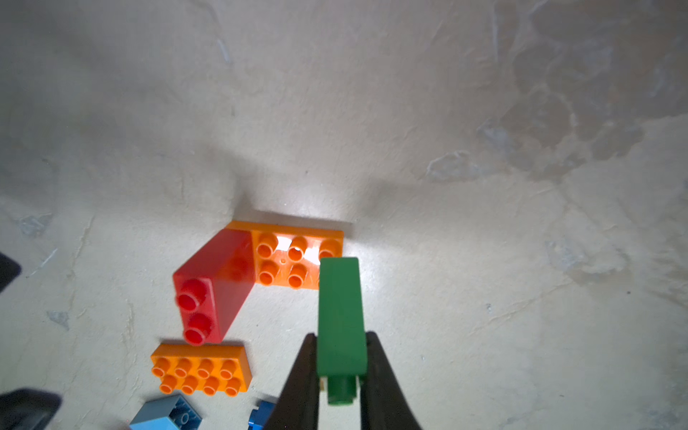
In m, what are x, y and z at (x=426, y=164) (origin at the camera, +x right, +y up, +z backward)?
(0.043, 0.022, -0.120)

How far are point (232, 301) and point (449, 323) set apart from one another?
0.129 m

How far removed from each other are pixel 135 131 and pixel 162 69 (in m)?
0.034

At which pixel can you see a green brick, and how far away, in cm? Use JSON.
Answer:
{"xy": [339, 309], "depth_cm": 8.9}

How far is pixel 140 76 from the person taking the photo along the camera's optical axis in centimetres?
11.5

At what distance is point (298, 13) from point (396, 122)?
6.0cm

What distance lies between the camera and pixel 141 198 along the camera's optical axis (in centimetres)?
13.8

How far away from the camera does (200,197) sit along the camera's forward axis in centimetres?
13.5

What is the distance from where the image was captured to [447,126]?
113mm

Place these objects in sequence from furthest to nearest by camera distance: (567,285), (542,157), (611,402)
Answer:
(611,402) → (567,285) → (542,157)

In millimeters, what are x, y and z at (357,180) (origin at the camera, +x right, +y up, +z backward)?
(9, 16, -125)

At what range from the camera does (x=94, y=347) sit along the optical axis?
0.183m

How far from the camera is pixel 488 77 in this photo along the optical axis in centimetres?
10.5

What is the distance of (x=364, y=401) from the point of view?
7.5 cm

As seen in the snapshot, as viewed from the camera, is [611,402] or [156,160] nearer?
[156,160]

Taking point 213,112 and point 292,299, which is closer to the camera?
point 213,112

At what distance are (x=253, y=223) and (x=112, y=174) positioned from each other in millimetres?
82

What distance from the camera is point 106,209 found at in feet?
0.464
